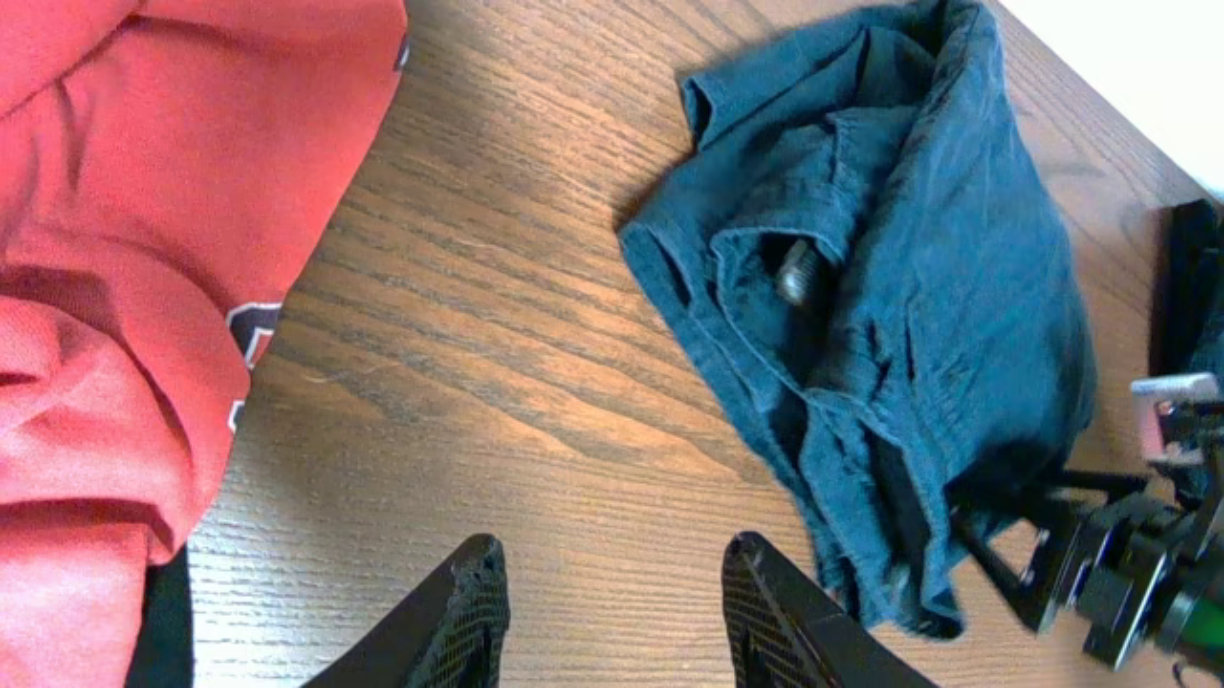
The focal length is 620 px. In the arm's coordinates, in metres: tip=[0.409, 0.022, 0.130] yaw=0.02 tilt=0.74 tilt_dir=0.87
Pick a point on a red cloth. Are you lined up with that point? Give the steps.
Red cloth: at (194, 107)
Where the gripper would land, going straight down: (402, 466)
Error right in the picture: about -0.065 m
Error up in the picture: about 0.103 m
Picture right, in the arm's axes = (cos(yaw), sin(yaw)) = (cos(0.02), sin(0.02)) = (1.000, 0.020)
Picture up, in the arm's axes = (-sin(yaw), cos(yaw)) = (-0.020, 1.000)
Move = error right * picture right + error up * picture up = -0.065 * (1.000, 0.020) + 0.103 * (-0.020, 1.000) = (-0.067, 0.102) m
New position = tip + move = (0.409, 0.022) + (-0.067, 0.102) = (0.342, 0.124) m
Length of the move = sqrt((-0.067)^2 + 0.102^2) = 0.122 m
Lined up (within 0.02 m)? 0.122 >= 0.02, so no
